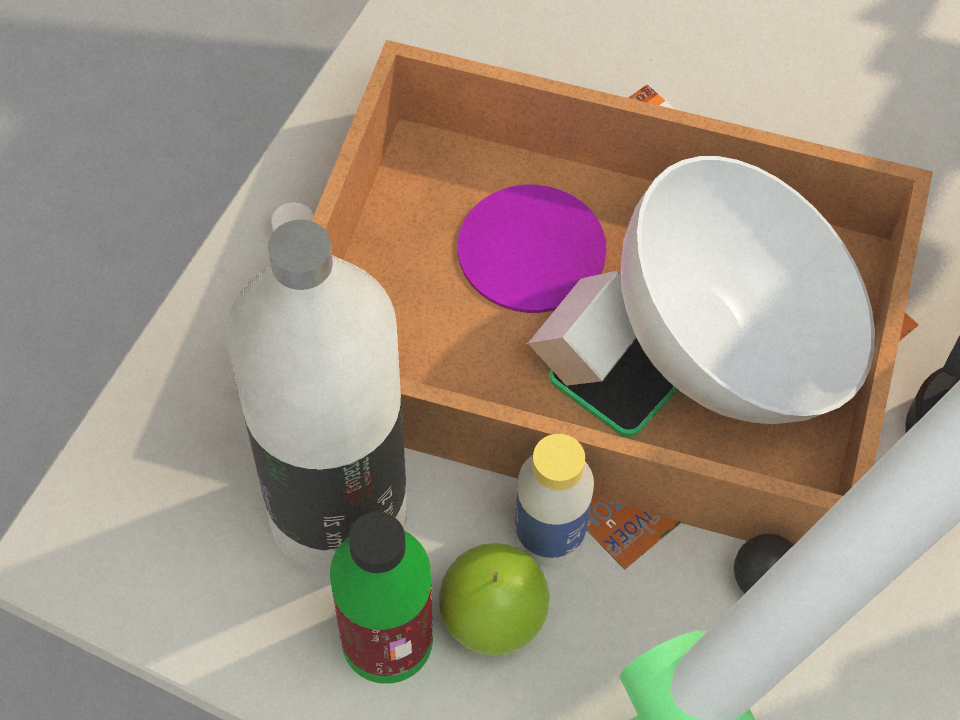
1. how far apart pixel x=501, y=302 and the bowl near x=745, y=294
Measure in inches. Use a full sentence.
Pixel x=501, y=302 and the bowl near x=745, y=294 sit about 6.4in from each other.
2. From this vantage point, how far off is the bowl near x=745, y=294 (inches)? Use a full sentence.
Relative to the camera, the bowl near x=745, y=294 sits at a depth of 44.6in.
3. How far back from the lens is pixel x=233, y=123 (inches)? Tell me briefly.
The depth at pixel x=233, y=123 is 85.2in.
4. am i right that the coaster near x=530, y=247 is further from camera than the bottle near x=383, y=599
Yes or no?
Yes
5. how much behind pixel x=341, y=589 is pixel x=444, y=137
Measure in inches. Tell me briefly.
The difference in camera distance, pixel x=444, y=137 minus pixel x=341, y=589, is 11.4in.
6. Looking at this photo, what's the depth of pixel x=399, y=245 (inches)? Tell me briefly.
The z-distance from the camera to pixel x=399, y=245 is 46.2in.
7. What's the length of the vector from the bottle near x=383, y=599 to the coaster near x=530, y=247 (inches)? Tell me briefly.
The bottle near x=383, y=599 and the coaster near x=530, y=247 are 13.2in apart.
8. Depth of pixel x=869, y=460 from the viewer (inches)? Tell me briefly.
Pixel x=869, y=460 appears at a camera distance of 40.1in.
